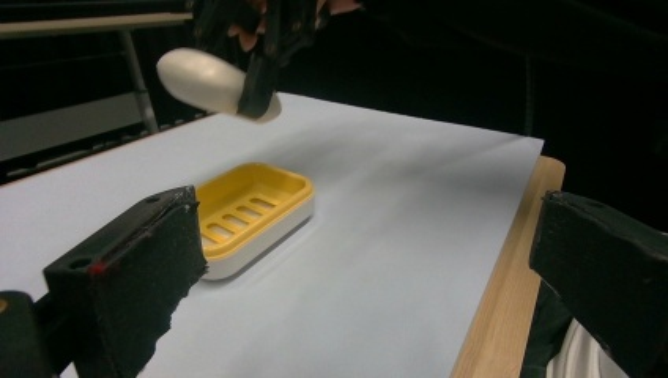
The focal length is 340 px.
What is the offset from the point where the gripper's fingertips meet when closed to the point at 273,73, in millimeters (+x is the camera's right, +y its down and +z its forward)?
(-51, -86, 119)

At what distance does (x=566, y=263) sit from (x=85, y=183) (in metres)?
0.47

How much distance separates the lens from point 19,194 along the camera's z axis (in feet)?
1.25

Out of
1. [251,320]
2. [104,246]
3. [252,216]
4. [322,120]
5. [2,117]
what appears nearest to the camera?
[104,246]

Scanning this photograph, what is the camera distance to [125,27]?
4.027 feet

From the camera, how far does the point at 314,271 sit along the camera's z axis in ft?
0.89

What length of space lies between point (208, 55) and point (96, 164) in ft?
1.09

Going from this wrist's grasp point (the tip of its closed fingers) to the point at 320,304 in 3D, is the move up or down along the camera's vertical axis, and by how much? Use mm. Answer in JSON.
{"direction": "down", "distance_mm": 74}

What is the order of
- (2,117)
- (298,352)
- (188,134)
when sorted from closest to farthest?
1. (298,352)
2. (188,134)
3. (2,117)

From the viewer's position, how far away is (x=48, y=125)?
4.938 feet

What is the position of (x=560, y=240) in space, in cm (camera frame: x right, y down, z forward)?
(5.4, 1.2, 8.1)

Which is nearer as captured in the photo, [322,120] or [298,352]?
[298,352]

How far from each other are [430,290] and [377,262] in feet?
0.16

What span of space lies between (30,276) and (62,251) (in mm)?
30

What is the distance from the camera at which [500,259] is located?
29.1 cm

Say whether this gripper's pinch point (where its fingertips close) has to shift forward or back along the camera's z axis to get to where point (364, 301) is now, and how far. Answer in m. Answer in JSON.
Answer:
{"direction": "forward", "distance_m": 0.131}

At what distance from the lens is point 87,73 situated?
1.62m

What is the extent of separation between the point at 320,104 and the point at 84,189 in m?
0.41

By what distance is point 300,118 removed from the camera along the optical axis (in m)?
0.59

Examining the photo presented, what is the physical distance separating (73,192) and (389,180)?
1.186ft

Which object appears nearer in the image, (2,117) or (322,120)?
(322,120)

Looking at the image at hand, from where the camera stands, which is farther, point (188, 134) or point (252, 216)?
point (188, 134)

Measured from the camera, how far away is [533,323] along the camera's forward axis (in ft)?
0.85

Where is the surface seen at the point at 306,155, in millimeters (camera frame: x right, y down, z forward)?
(-37, -46, 461)

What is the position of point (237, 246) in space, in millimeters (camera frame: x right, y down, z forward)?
(-72, 42, 253)

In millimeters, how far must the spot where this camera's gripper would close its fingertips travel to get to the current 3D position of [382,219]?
221

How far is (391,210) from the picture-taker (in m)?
0.34
